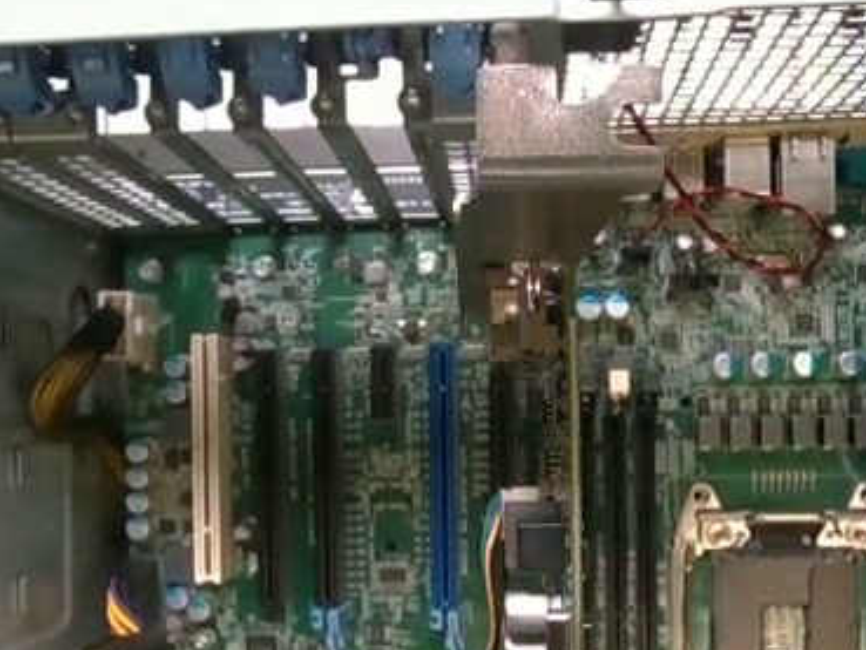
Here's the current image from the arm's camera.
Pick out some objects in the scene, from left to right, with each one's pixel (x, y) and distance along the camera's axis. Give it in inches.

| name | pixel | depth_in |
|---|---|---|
| black yellow cable bundle | [57, 388] | 10.4 |
| black yellow cable bundle | [123, 620] | 11.6 |
| black memory slot | [268, 449] | 12.8 |
| black memory slot | [325, 367] | 12.6 |
| blue expansion slot | [442, 357] | 12.5 |
| black memory slot | [503, 411] | 12.4 |
| red wire | [686, 202] | 12.0 |

